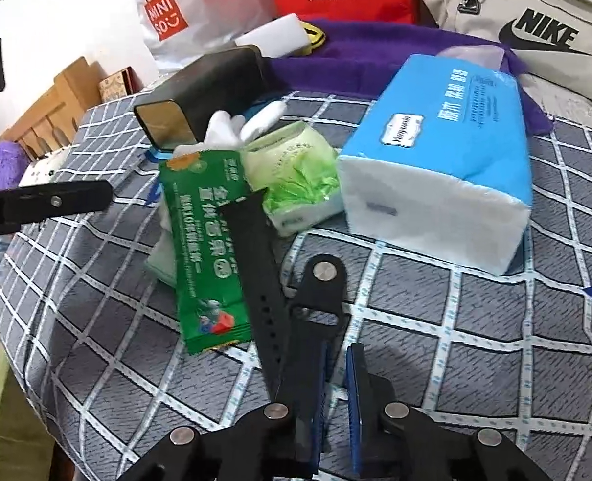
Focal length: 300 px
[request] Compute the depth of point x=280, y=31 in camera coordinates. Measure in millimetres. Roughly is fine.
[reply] 302
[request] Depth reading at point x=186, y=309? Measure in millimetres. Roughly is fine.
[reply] 140
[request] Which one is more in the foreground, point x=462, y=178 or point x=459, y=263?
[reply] point x=462, y=178
